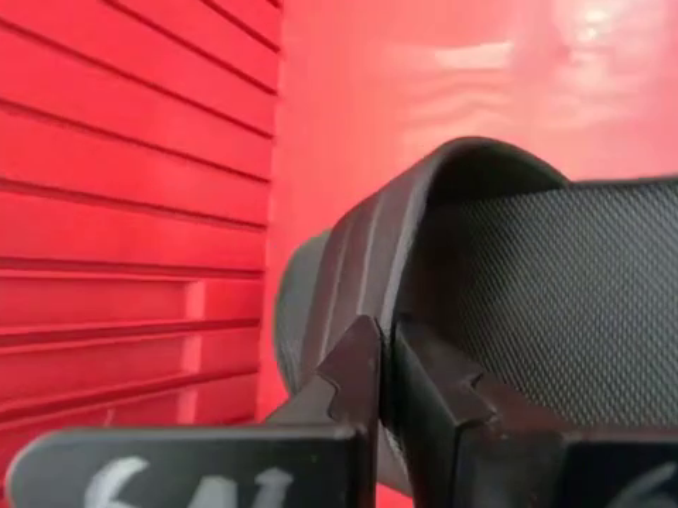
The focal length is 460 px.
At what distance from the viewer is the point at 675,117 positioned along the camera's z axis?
7.83 inches

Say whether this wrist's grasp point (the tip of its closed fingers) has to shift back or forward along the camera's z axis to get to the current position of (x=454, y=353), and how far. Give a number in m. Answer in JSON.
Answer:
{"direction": "back", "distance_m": 0.027}

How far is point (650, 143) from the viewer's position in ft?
0.669

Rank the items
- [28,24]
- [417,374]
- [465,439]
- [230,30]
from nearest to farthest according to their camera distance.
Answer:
[465,439] → [417,374] → [28,24] → [230,30]

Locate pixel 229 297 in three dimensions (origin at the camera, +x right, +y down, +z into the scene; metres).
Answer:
(-0.069, 0.027, 0.291)

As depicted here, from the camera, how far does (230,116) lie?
0.942 ft

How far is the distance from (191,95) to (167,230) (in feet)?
0.261

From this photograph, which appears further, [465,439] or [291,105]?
[291,105]

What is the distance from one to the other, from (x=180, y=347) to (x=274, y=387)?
0.076 m

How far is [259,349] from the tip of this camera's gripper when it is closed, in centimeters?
22.0

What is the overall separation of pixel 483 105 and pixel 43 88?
0.214m

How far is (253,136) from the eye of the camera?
11.94 inches

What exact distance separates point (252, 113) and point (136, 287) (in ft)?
0.441

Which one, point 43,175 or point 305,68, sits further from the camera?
point 305,68

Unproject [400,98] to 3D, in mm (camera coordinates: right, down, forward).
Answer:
(37, -94, 275)

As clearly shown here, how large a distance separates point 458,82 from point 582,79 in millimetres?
64

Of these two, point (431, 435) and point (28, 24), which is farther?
point (28, 24)

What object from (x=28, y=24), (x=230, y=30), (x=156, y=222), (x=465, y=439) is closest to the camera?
(x=465, y=439)

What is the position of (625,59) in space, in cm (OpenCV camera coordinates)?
(13.5, -9.2, 21.3)

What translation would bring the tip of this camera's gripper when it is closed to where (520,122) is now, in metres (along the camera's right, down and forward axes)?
(0.083, -0.089, 0.128)

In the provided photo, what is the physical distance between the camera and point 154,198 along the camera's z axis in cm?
24.6

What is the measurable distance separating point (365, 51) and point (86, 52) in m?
0.157

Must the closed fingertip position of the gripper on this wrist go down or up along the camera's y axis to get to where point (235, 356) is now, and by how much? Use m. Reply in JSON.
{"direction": "down", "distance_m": 0.046}

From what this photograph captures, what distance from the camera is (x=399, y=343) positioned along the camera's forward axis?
90mm

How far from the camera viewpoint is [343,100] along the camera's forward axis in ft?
0.973

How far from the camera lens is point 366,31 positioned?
28.9 centimetres

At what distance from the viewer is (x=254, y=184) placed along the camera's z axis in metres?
0.305
